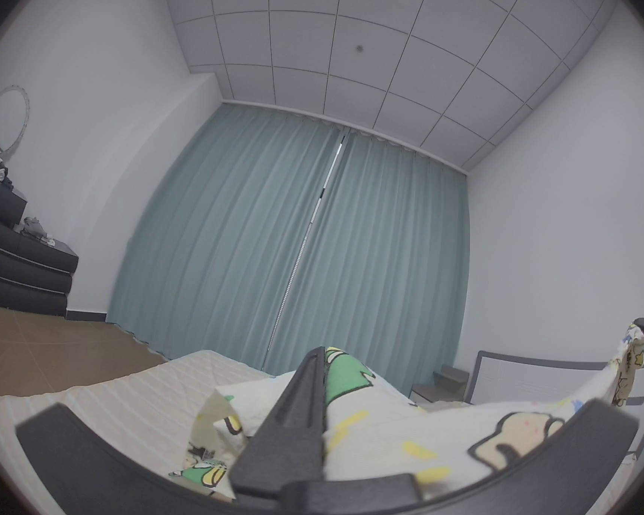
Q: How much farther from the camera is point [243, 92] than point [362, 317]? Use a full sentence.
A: Seen from the camera, point [243, 92] lies further off than point [362, 317] by about 0.31 m.
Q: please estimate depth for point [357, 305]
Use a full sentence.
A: The photo places point [357, 305] at a depth of 1.50 m.
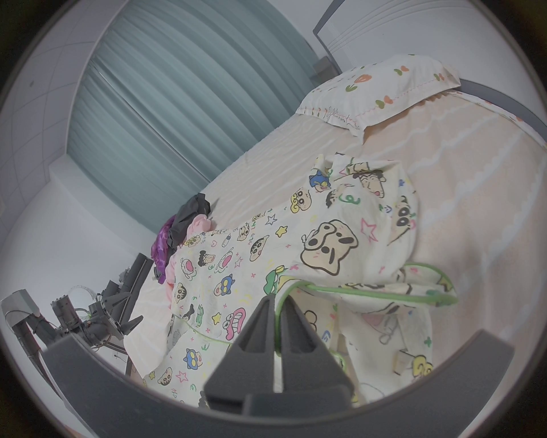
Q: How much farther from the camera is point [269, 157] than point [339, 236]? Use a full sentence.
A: Seen from the camera, point [269, 157] lies further off than point [339, 236] by about 0.46 m.
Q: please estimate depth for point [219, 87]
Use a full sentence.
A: The photo places point [219, 87] at a depth of 0.98 m.
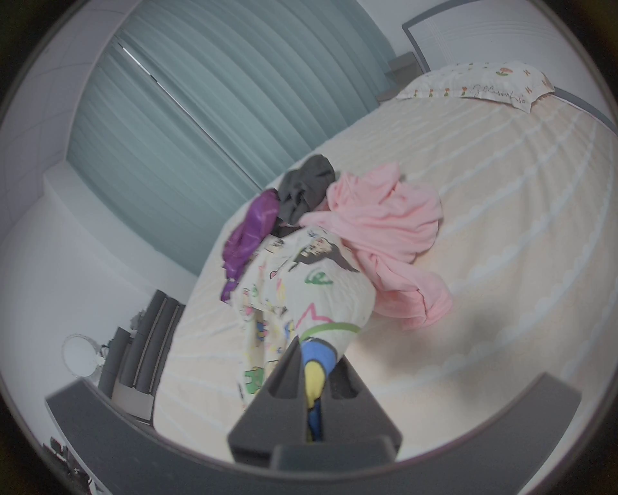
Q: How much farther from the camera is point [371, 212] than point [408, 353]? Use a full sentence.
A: Seen from the camera, point [371, 212] lies further off than point [408, 353] by about 0.08 m.
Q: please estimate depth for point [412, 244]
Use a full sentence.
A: The photo places point [412, 244] at a depth of 0.18 m.
